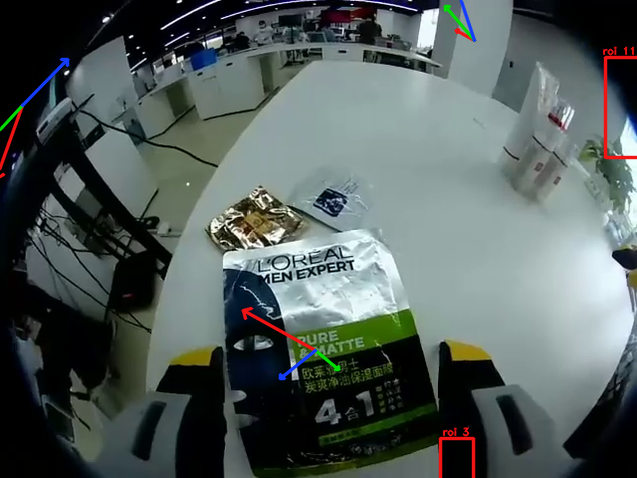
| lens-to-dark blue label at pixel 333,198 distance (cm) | 17 |
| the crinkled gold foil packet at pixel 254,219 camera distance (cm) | 16 |
